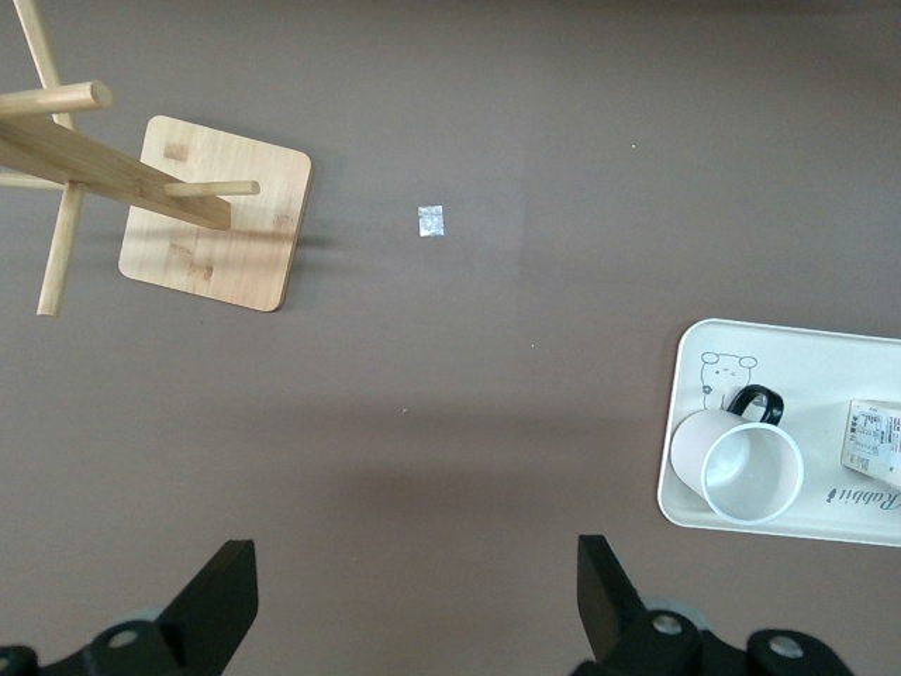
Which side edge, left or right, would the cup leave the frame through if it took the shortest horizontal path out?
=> Right.
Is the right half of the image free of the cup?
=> No.
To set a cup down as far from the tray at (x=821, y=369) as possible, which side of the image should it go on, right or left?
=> Left.
